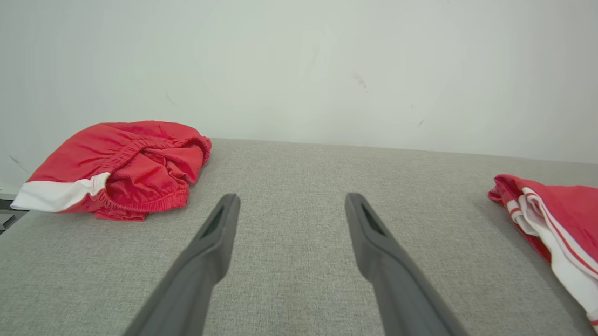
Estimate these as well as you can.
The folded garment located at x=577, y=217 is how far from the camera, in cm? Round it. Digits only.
24

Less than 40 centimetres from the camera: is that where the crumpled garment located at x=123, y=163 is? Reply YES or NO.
YES

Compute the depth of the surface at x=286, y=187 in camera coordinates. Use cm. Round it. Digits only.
32

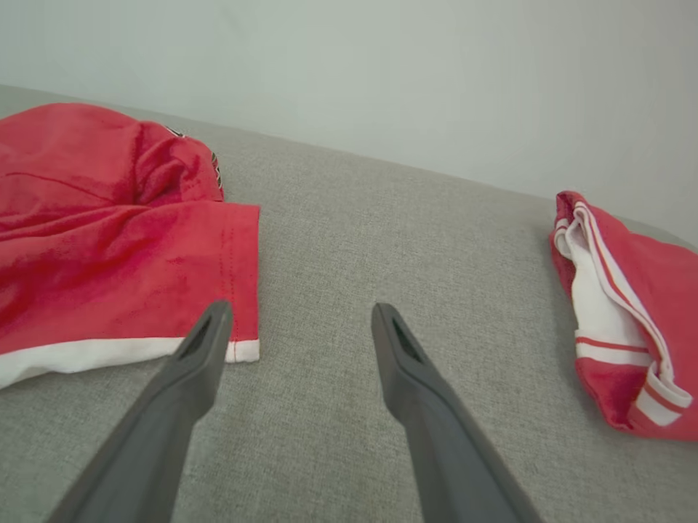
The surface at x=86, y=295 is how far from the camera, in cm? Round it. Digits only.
16

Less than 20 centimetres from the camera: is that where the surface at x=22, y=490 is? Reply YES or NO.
YES

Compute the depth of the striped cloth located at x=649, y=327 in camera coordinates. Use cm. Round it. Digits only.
21

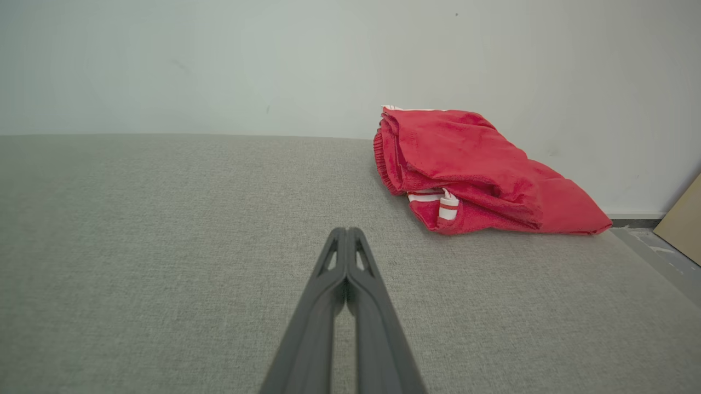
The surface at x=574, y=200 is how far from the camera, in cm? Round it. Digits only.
27

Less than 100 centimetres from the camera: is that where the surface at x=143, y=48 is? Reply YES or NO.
YES

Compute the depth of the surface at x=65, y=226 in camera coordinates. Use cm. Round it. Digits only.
22

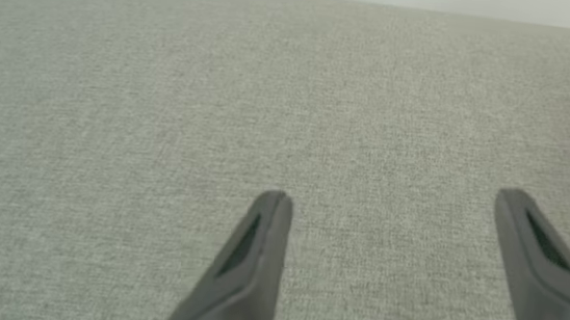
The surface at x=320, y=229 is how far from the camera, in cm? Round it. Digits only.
20

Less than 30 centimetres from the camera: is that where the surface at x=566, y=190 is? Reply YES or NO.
YES

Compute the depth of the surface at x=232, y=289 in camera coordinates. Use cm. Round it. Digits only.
8

